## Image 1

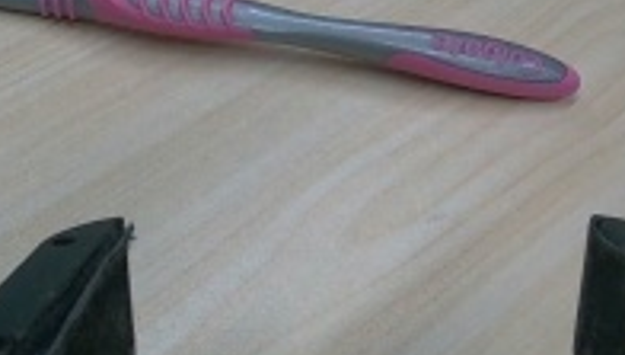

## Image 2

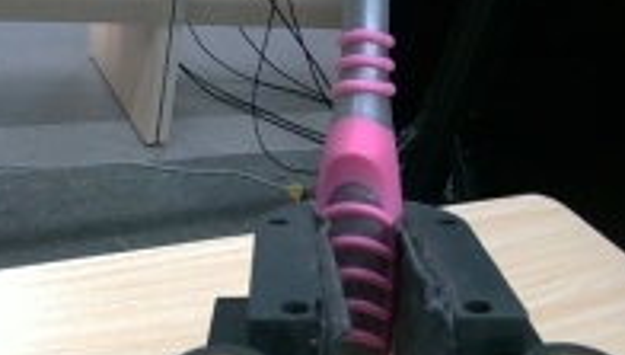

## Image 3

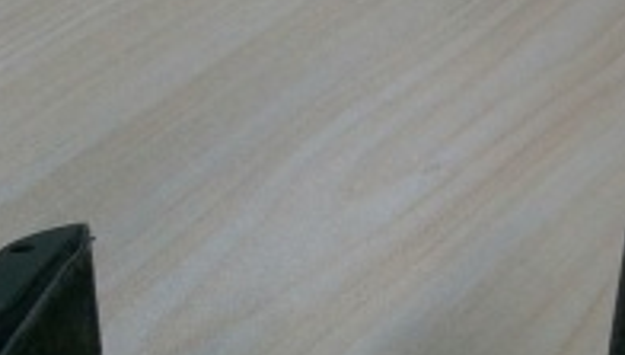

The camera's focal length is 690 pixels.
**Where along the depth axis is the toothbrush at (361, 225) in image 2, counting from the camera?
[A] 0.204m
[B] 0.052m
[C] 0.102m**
C

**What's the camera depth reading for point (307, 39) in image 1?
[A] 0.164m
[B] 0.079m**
A

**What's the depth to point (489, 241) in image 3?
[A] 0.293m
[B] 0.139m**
B

